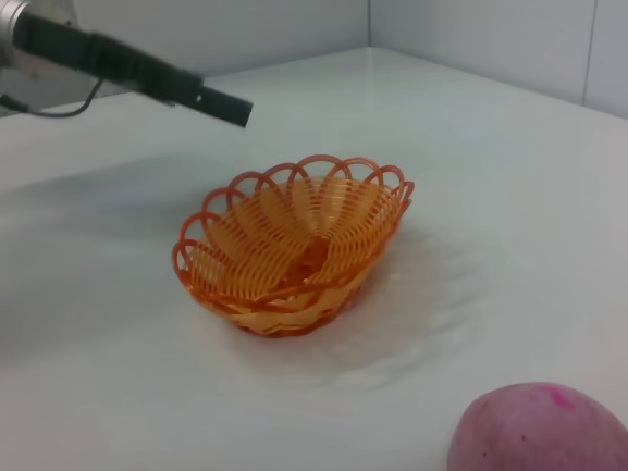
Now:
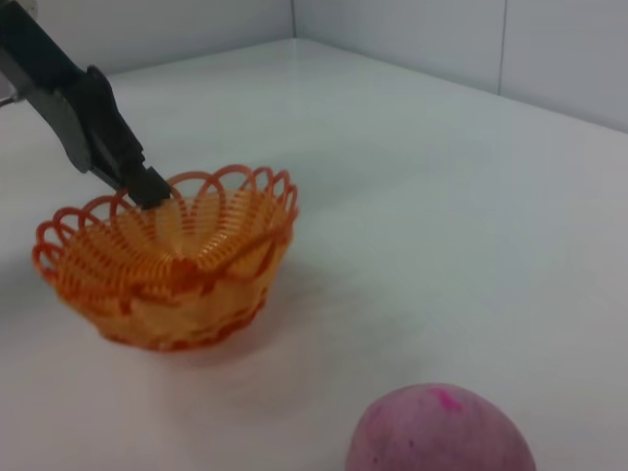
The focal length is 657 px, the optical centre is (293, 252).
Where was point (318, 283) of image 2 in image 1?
[404, 284]
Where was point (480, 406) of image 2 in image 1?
[592, 406]
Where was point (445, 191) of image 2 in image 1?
[532, 199]
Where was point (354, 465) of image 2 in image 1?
[460, 458]
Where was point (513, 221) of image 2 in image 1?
[604, 230]
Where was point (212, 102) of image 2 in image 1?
[290, 108]
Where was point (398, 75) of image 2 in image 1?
[477, 84]
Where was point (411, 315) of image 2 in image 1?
[503, 320]
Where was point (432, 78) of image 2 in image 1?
[512, 88]
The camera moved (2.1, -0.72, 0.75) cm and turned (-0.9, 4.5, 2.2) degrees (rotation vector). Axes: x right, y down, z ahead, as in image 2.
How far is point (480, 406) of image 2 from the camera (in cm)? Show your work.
Match in image 1: (592, 406)
Lens distortion: small
With the camera's turn undone = (592, 406) rotated by (0.9, -4.5, -2.2) degrees = (536, 380)
Disparity in x = 536 - 480 = 56 px
Pixels from centre = 536 - 293 = 243 px
Depth = (focal length * move right - pixels from centre * move ahead) / disparity = (657 * 2.1 - 243 * 0.75) / 56 = (1379.7 - 182.25) / 56 = 1197.45 / 56 = 21.4 cm
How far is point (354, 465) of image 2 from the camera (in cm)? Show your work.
Match in image 1: (460, 458)
Lens distortion: small
With the camera's turn undone = (460, 458) rotated by (0.9, -4.5, -2.2) degrees = (413, 438)
Disparity in x = 413 - 354 = 59 px
Pixels from centre = 413 - 293 = 120 px
Depth = (focal length * move right - pixels from centre * move ahead) / disparity = (657 * 2.1 - 120 * 0.75) / 59 = (1379.7 - 90) / 59 = 1289.7 / 59 = 21.9 cm
